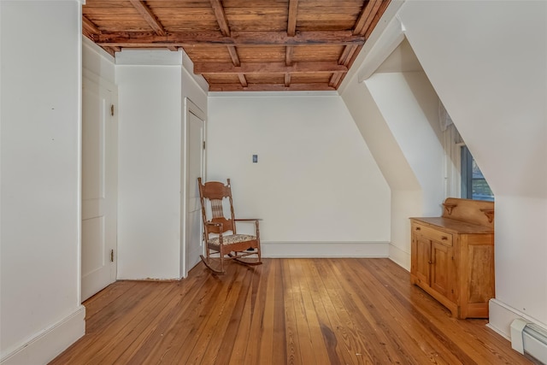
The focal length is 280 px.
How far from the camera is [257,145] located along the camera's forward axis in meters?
3.93

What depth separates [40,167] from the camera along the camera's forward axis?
1.56 metres

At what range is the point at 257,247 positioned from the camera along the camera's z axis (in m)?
3.42

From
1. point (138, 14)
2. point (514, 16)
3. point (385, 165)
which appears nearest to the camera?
point (514, 16)

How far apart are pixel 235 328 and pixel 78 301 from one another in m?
1.05

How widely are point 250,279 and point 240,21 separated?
8.06ft

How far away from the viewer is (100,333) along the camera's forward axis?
6.26 feet

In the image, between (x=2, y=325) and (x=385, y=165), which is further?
(x=385, y=165)

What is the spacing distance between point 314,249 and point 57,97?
3190 mm

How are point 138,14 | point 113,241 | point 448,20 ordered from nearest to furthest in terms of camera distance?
point 448,20 → point 138,14 → point 113,241

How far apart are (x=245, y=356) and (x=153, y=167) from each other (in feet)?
6.74

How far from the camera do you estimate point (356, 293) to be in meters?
2.59

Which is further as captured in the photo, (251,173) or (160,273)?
(251,173)

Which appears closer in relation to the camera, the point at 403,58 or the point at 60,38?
the point at 60,38

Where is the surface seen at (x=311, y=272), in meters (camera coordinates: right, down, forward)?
(0.43, 1.02, 3.22)

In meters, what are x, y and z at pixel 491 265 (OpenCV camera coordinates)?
(1.61, 0.61, 2.10)

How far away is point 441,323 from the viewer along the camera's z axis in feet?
6.70

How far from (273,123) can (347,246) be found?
198cm

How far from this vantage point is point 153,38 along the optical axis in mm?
2684

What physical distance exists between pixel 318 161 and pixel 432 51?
2.17m

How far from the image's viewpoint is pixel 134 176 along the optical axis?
2936mm

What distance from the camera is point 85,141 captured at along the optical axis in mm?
2490

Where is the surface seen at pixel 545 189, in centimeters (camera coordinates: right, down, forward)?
(158, 4, 165)
